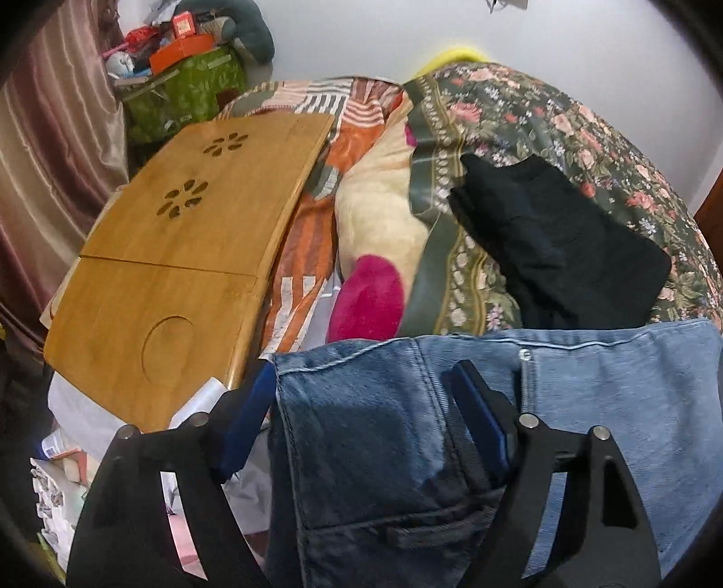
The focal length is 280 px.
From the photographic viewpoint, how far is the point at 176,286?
223 mm

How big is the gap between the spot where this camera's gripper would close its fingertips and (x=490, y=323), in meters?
0.105

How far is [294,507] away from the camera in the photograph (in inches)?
3.04

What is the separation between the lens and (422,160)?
30.6 cm

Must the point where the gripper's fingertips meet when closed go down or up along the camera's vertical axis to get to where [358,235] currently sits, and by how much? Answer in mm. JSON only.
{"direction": "up", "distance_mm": 80}

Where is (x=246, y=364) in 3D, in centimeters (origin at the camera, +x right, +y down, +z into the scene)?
(-9.3, 5.8, 20.4)

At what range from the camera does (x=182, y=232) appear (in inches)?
10.16

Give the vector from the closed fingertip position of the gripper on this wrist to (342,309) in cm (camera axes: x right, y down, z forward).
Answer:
(-1.3, -2.4, 5.0)

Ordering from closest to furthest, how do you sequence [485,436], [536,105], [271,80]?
[485,436] < [536,105] < [271,80]

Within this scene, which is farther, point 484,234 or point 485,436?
point 484,234

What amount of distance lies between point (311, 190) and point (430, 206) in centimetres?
20.7

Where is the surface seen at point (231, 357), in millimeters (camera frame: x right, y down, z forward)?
(-102, 51, 195)

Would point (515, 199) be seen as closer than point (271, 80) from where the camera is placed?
Yes

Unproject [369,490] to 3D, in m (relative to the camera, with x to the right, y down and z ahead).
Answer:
(0.002, 0.073, 0.084)

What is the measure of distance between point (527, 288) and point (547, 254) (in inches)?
1.52

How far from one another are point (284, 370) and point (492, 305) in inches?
6.12

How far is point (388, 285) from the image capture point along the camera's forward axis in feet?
0.589

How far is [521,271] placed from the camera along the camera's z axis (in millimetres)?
205

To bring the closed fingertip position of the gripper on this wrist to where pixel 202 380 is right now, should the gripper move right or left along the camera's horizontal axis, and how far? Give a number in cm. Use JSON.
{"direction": "left", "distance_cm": 12.5}

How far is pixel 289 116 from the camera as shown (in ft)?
1.342

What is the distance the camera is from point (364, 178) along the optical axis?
31.2 centimetres

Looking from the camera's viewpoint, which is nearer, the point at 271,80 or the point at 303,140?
the point at 303,140

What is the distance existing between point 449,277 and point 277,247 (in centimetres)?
16.0

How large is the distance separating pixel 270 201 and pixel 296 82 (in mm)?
549

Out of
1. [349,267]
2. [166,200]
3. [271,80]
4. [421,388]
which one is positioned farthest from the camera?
[271,80]

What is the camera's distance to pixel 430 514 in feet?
0.258

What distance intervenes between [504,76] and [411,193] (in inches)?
14.52
